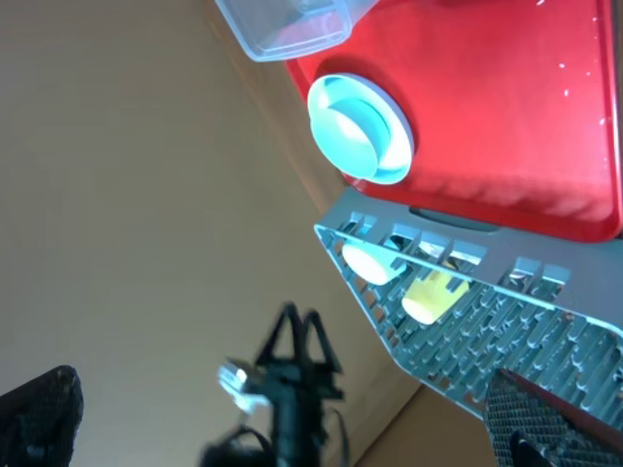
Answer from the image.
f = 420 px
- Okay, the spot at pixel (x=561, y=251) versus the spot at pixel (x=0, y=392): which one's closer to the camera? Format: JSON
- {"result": "spot at pixel (x=561, y=251)"}
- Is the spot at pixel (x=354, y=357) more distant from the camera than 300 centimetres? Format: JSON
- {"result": false}
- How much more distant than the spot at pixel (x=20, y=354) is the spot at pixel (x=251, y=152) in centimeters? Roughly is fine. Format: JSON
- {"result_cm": 17}
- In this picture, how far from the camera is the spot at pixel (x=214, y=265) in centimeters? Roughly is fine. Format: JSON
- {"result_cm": 82}
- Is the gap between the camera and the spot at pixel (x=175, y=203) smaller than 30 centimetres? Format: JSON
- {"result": false}
